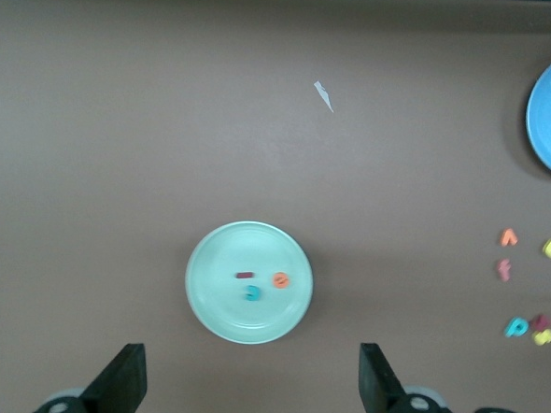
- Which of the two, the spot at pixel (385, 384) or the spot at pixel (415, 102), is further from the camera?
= spot at pixel (415, 102)
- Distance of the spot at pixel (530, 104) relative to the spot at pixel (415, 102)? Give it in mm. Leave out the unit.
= 168
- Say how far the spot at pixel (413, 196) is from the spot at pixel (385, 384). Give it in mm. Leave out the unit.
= 497
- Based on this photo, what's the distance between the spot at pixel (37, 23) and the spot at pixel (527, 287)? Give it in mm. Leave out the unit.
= 889
